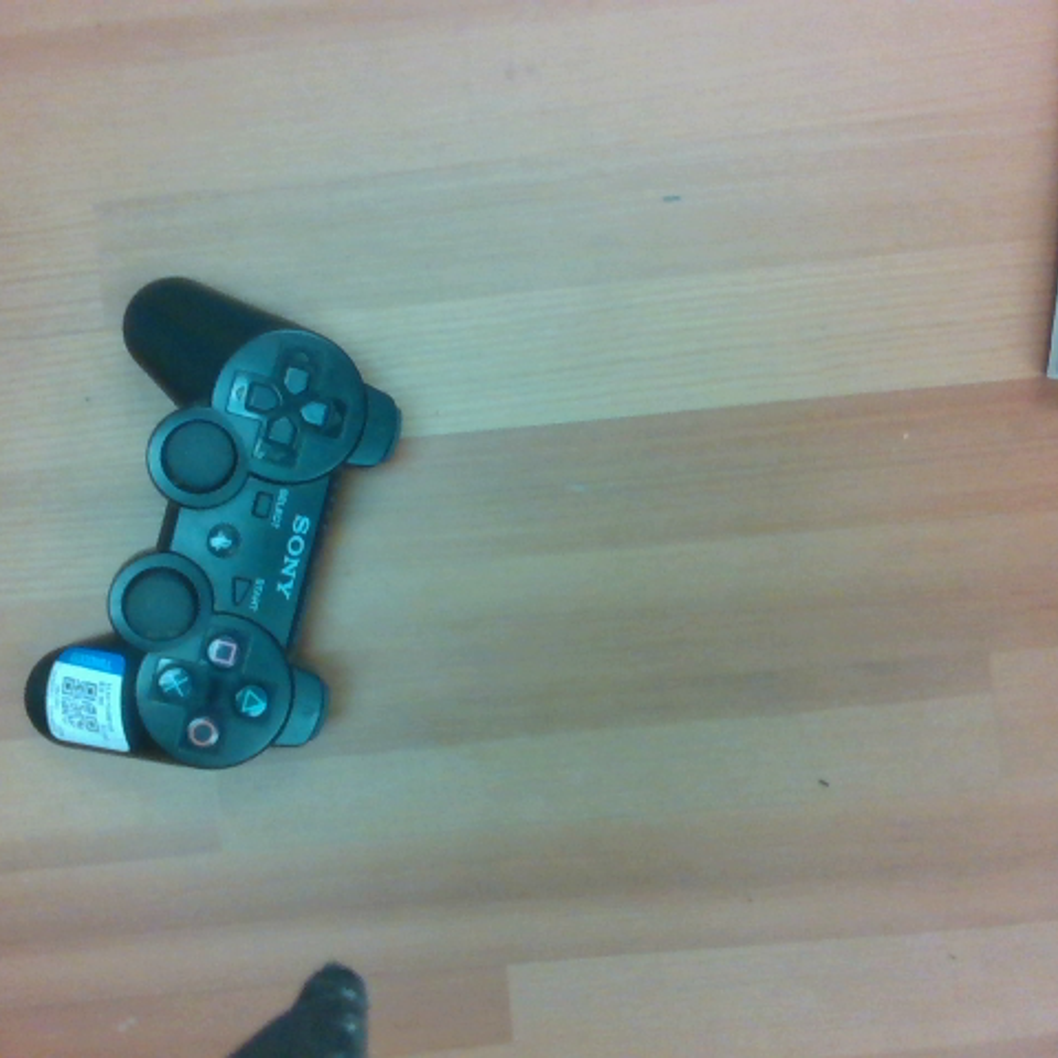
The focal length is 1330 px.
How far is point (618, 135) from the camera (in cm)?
41.8
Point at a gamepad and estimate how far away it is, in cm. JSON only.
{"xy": [192, 684], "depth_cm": 38.1}
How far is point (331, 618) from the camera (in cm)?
41.8
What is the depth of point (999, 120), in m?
0.418
